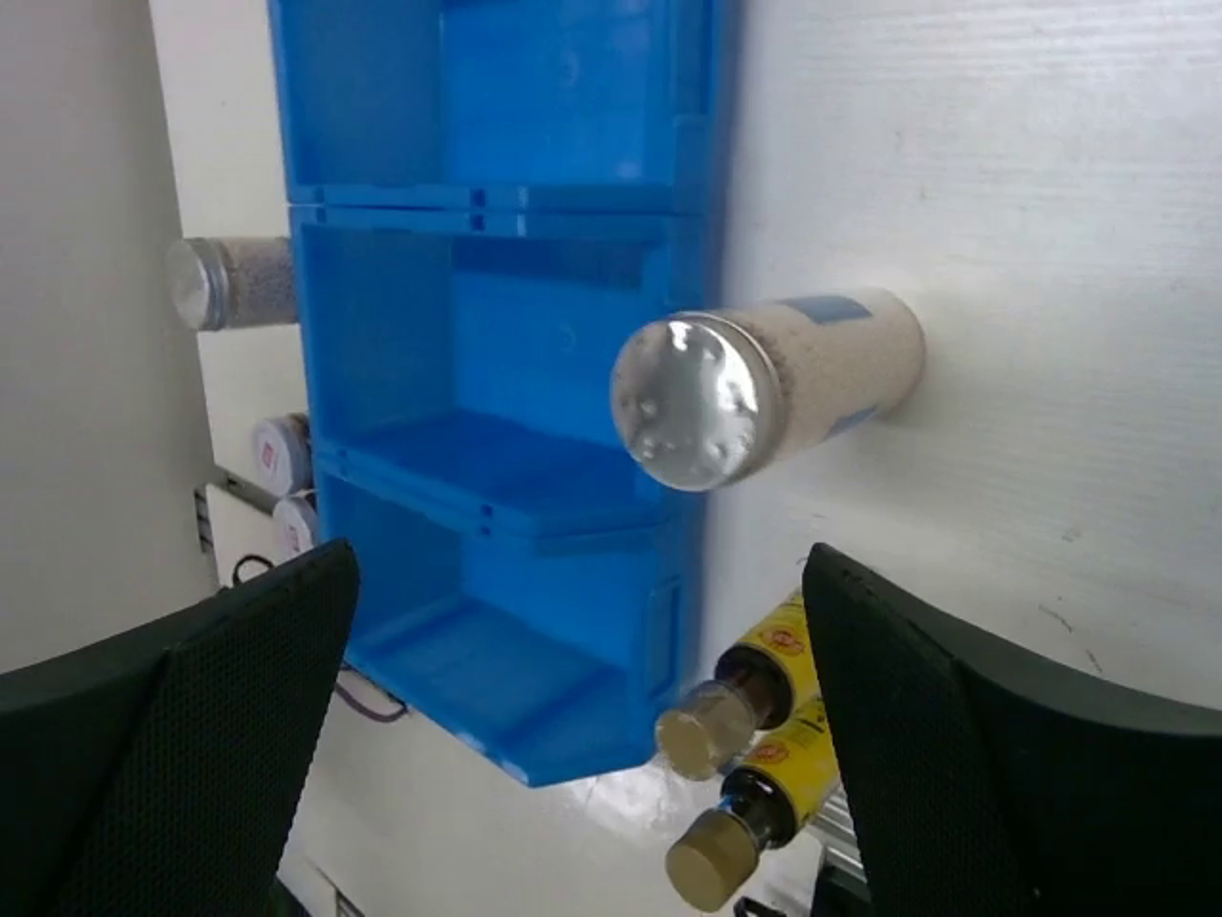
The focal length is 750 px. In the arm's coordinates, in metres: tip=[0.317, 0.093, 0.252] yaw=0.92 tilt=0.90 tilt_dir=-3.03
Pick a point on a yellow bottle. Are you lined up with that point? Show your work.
Yellow bottle: at (760, 682)
Going straight down, the gripper lands at: (958, 393)
Gap right in the image: about -0.027 m
Gap up in the image: about -0.103 m
Image right, in the arm's axes = (cos(yaw), sin(yaw)) = (cos(0.92), sin(0.92)) = (0.606, 0.796)
Image up, in the arm's axes = (-sin(yaw), cos(yaw)) = (-0.796, 0.606)
Move = gap right * image right + gap up * image up = -0.027 * (0.606, 0.796) + (-0.103) * (-0.796, 0.606) = (0.066, -0.084) m
New position = tip + move = (0.317, 0.093) + (0.066, -0.084) = (0.383, 0.009) m
Distance to move = sqrt(0.066^2 + (-0.084)^2) = 0.107 m
Lined up (within 0.02 m)? 0.107 >= 0.02, so no
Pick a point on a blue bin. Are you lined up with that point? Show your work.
Blue bin: at (569, 106)
Going straight down, the gripper lands at: (958, 393)
Gap right in the image: about -0.225 m
Gap up in the image: about 0.137 m
Image right, in the arm's axes = (cos(yaw), sin(yaw)) = (cos(0.92), sin(0.92)) = (0.606, 0.796)
Image up, in the arm's axes = (-sin(yaw), cos(yaw)) = (-0.796, 0.606)
Move = gap right * image right + gap up * image up = -0.225 * (0.606, 0.796) + 0.137 * (-0.796, 0.606) = (-0.245, -0.096) m
New position = tip + move = (0.317, 0.093) + (-0.245, -0.096) = (0.072, -0.003) m
Distance to move = sqrt((-0.245)^2 + (-0.096)^2) = 0.263 m
Lined up (within 0.02 m)? 0.263 >= 0.02, so no
